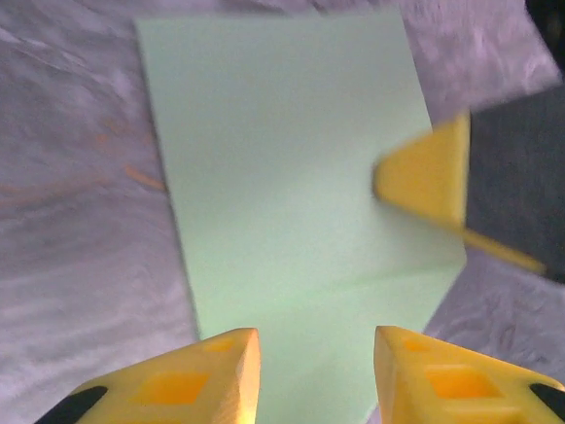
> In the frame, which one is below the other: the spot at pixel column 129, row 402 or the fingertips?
the spot at pixel column 129, row 402
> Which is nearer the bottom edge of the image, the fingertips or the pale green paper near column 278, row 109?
the fingertips
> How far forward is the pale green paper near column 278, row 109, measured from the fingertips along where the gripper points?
approximately 3.3 in
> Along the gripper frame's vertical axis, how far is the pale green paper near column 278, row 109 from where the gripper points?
1.6 in up
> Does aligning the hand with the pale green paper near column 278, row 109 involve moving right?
no
